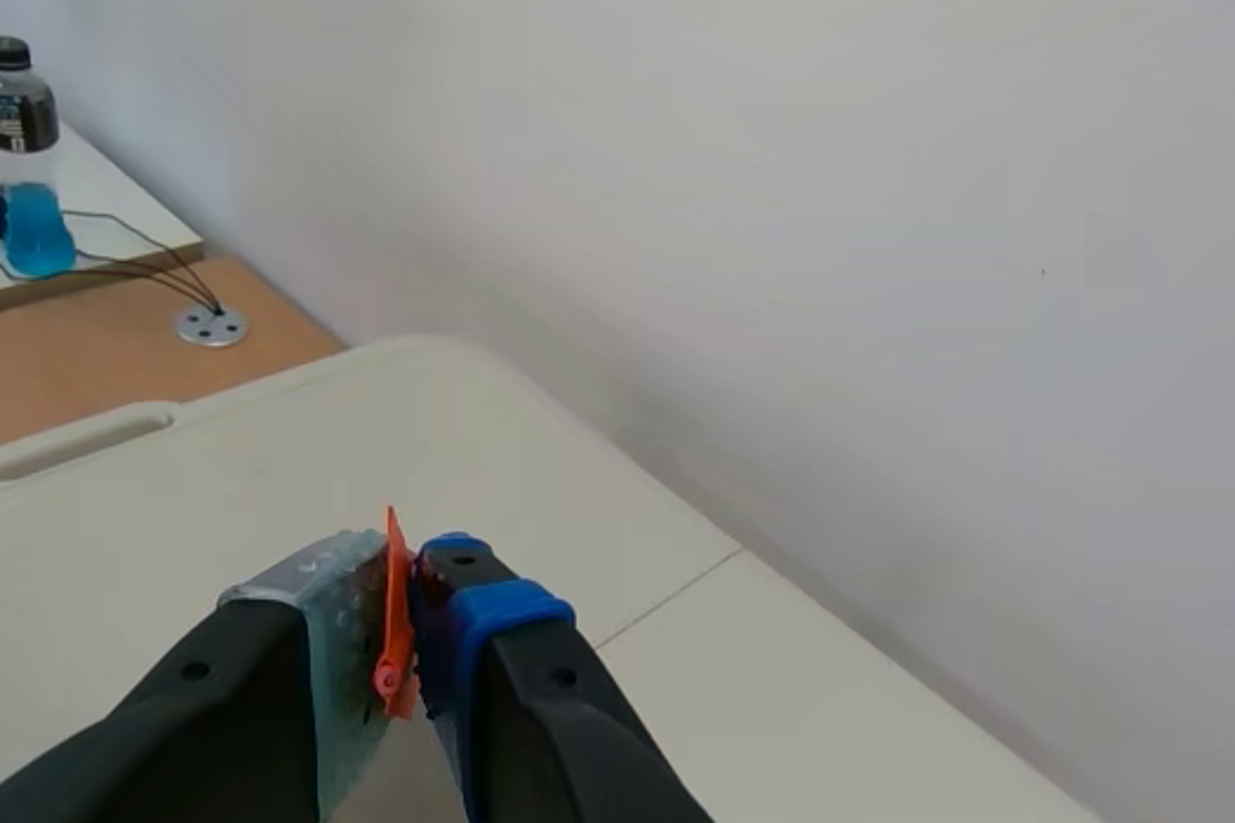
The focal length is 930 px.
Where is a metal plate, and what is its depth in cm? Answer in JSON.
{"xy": [203, 328], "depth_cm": 95.8}
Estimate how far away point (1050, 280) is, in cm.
49.3
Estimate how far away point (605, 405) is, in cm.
75.9
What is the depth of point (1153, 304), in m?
0.464
